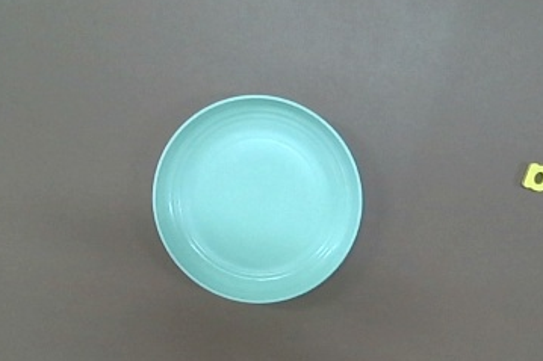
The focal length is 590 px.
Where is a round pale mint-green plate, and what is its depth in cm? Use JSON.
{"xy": [257, 197], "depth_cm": 56.8}
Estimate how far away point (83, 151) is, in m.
0.574
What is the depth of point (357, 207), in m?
0.549
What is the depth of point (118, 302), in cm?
60.8
